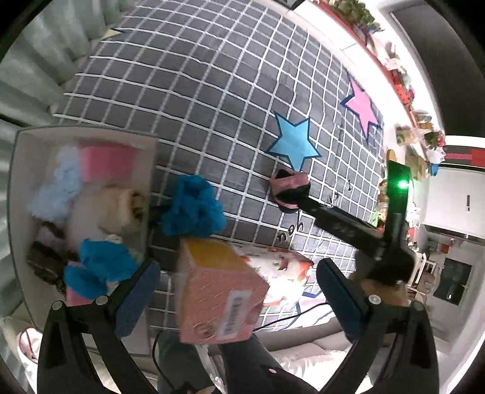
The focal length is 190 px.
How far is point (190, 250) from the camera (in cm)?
20.2
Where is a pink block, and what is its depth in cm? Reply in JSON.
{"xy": [103, 161], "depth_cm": 17.8}
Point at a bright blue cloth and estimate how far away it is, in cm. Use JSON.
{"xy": [196, 214], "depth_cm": 23.5}
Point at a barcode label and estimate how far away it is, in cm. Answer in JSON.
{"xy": [238, 300], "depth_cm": 15.3}
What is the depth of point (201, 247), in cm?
22.8
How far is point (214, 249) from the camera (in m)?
0.24
